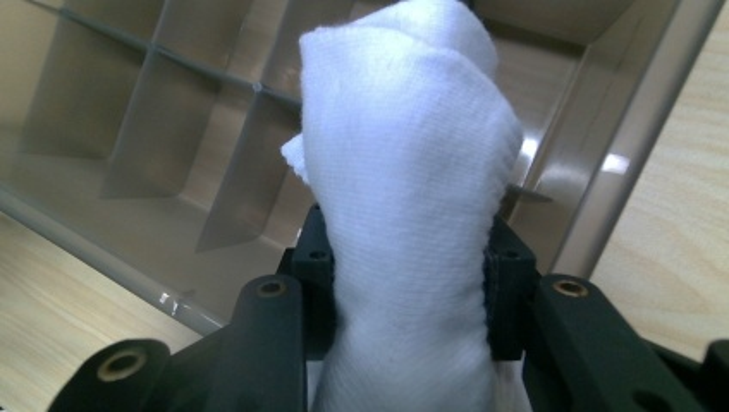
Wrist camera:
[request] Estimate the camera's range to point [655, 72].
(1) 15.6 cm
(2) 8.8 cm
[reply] (2)
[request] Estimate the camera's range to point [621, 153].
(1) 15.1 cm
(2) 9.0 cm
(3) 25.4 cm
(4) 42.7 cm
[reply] (2)
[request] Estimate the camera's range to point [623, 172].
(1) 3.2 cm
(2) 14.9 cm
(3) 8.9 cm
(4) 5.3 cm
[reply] (3)
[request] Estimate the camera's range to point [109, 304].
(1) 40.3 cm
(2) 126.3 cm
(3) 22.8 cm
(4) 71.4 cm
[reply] (3)
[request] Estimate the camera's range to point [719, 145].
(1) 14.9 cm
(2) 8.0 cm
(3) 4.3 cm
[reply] (1)
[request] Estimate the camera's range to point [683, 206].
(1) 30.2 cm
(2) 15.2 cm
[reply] (2)
